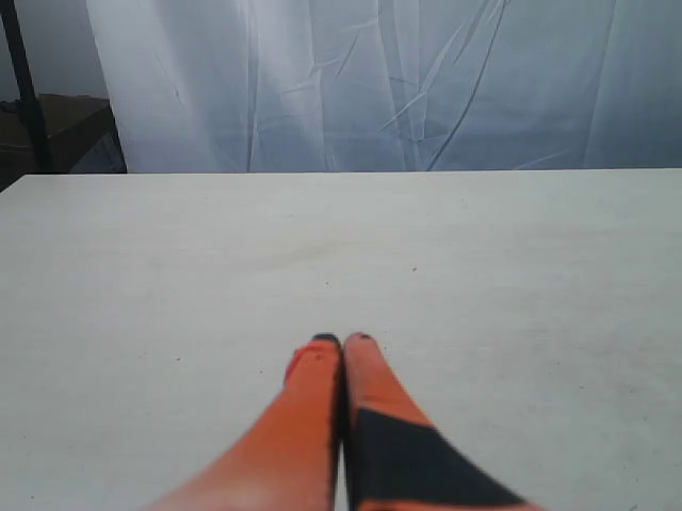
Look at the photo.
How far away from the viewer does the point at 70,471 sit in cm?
31.4 cm
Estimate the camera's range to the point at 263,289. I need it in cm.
46.7 cm
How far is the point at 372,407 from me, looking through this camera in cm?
8.5 cm
